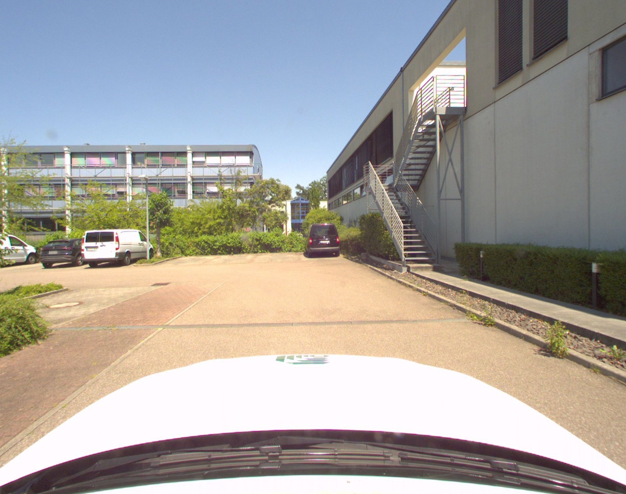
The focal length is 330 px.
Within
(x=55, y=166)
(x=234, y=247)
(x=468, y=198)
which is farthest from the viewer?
(x=55, y=166)

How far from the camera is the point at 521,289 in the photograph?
693 centimetres

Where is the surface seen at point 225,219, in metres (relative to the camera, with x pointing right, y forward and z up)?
(-6.23, 22.68, 1.91)

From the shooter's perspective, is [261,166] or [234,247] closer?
[234,247]

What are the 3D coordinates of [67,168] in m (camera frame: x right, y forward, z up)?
(-24.12, 30.51, 7.58)

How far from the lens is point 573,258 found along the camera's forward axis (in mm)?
5670

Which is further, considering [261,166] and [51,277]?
[261,166]

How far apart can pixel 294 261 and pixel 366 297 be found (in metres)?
8.94

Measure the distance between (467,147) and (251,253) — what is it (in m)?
14.7

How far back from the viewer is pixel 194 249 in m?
21.2

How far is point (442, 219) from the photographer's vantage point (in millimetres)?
12720

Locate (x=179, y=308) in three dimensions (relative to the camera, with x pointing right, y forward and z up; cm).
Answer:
(-282, 678, -127)

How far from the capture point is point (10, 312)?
14.7 ft

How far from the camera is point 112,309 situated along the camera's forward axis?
6.97m

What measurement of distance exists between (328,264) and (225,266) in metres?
4.71

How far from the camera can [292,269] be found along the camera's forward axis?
1311cm

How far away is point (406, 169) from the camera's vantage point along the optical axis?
1385 cm

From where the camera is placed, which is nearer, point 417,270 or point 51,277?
point 417,270

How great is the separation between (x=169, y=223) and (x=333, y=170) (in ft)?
85.4

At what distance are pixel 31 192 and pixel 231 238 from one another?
20611mm

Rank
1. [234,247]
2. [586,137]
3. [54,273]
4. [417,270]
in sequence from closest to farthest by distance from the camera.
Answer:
[586,137], [417,270], [54,273], [234,247]

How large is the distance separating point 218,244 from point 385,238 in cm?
1248

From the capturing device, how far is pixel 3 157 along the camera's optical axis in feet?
85.9
